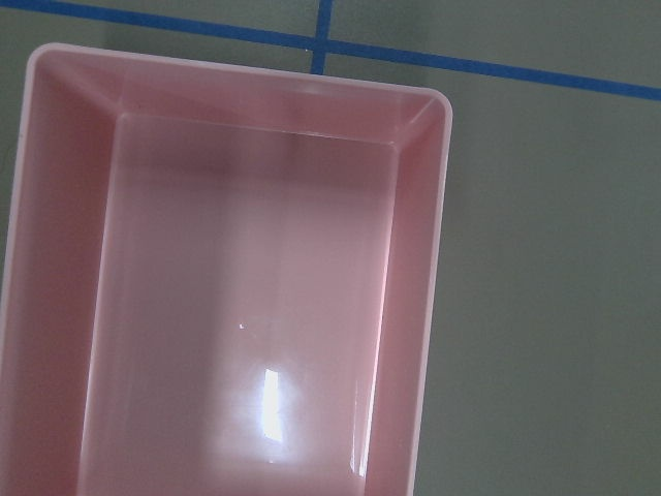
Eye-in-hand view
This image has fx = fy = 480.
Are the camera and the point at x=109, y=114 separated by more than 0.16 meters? yes
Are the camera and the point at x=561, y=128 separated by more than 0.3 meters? yes
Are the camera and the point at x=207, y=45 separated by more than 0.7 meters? no
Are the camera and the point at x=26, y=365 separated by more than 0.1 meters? yes
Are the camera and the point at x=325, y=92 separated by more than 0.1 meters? yes
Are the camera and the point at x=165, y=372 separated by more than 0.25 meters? yes
